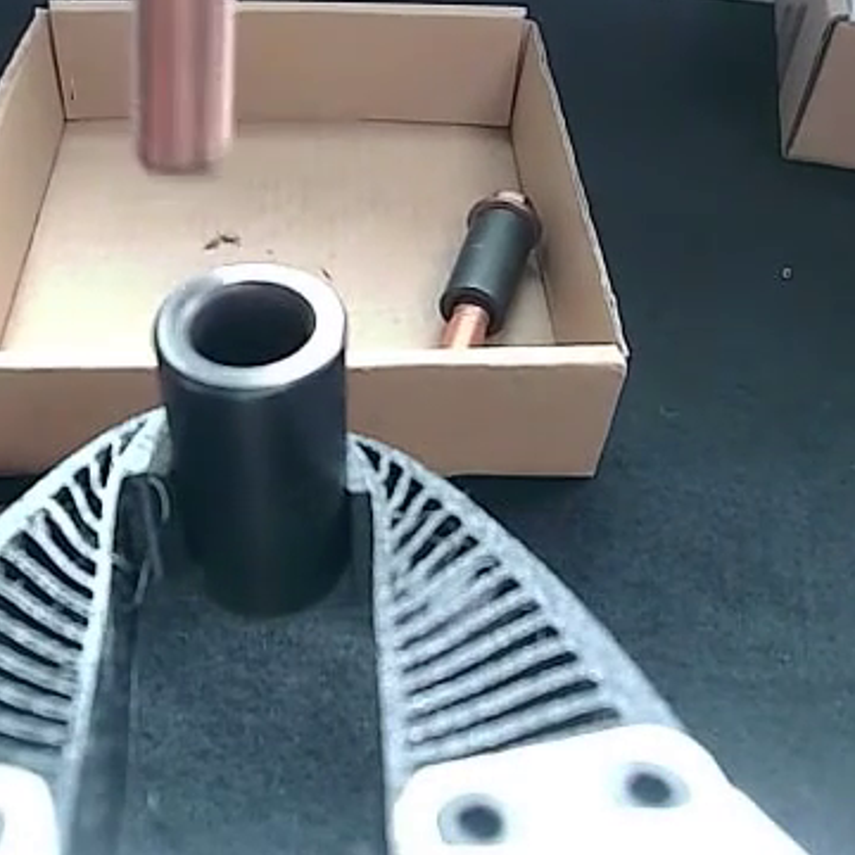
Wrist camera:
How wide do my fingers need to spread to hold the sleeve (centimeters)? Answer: Roughly 1.9 centimetres.
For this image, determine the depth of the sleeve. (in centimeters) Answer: Roughly 11.5 centimetres.
